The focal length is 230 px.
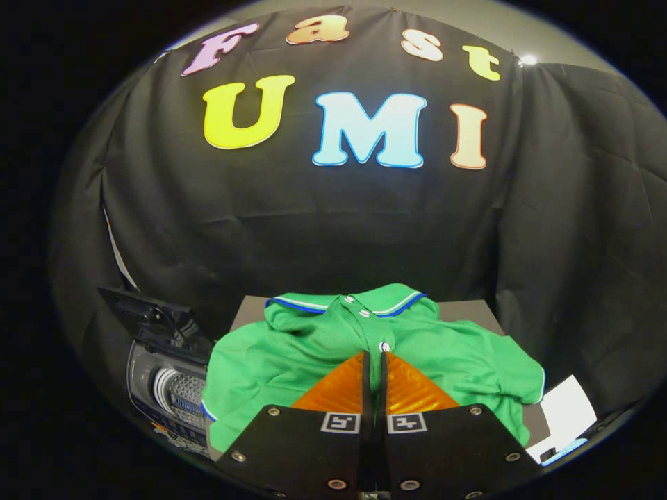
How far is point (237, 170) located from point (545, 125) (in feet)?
3.82

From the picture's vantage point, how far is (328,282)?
89.6 centimetres

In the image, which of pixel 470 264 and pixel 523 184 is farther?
pixel 470 264

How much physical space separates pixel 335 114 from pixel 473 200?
619mm

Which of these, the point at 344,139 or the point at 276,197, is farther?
the point at 276,197

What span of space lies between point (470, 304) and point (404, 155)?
1.937 feet

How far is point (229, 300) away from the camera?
2.918 ft

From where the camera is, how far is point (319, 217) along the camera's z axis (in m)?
0.78

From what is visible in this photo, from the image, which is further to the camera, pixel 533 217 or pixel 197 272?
pixel 197 272

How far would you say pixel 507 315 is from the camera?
71.5 centimetres

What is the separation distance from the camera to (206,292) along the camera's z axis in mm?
847

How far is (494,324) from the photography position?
10.03 inches

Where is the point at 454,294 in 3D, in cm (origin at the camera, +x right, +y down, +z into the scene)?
(56.6, 24.4, 94.5)

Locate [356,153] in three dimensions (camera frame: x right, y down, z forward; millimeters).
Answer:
(59, -359, 678)

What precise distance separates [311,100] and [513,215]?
88.6 cm

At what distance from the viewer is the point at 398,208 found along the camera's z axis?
0.76 meters

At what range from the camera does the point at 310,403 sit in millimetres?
81

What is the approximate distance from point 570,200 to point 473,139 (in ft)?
1.45

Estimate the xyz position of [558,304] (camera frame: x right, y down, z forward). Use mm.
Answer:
(808, 227, 496)

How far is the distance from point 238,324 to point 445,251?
0.81m

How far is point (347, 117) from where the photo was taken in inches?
24.42
